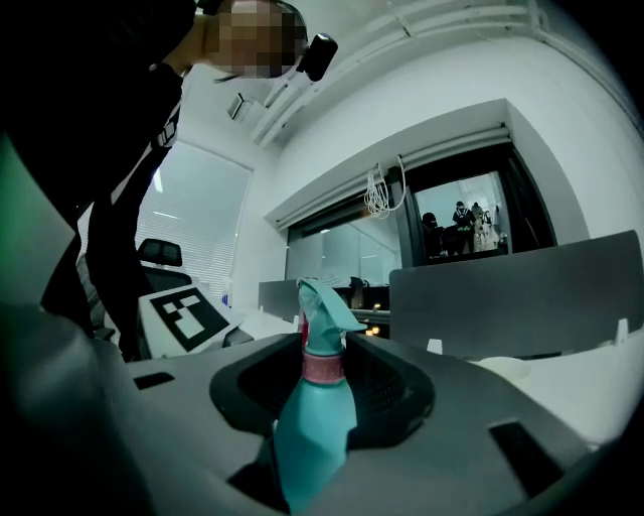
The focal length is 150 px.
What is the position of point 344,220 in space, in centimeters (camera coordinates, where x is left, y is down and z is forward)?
(-20.5, -37.5, 143.8)

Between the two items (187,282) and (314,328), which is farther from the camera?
(187,282)

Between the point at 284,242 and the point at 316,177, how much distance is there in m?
0.953

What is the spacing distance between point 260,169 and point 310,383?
7.005 feet

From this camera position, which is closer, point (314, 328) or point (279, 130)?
point (314, 328)

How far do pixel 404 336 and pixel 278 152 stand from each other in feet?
7.989

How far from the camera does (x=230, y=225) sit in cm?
142.4

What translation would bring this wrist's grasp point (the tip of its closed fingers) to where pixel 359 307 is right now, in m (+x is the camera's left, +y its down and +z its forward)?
(-0.295, 0.335, 1.054)

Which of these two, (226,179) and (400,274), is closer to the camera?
(400,274)

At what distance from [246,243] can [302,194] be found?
2.610 ft

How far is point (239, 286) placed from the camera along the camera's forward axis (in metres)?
1.429

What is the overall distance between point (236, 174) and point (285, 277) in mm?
1336

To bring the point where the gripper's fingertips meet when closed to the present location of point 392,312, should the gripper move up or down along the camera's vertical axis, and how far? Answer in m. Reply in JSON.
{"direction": "down", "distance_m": 0.106}

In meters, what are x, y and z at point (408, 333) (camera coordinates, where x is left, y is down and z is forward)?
(-0.236, 0.206, 0.369)

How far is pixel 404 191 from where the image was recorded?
79.7cm

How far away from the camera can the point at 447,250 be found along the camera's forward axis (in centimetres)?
79.4

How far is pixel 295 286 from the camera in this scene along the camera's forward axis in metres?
0.828

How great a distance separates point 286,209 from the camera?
1.489 meters

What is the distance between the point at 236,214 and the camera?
1.474 meters

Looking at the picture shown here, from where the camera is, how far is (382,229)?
1.126 metres

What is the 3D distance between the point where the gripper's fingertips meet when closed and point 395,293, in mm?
385

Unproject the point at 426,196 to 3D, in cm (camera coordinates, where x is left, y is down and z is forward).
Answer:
(-73.1, -44.8, 92.0)

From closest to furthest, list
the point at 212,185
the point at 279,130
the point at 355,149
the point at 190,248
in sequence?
1. the point at 355,149
2. the point at 190,248
3. the point at 212,185
4. the point at 279,130

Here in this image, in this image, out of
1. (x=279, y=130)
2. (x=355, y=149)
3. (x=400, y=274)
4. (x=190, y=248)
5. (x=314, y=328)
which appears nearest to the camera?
(x=314, y=328)

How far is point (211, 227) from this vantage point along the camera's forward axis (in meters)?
1.293

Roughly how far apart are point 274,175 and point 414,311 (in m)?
2.080

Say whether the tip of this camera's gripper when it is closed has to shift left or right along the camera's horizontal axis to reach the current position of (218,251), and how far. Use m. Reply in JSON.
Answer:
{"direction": "left", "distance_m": 1.019}
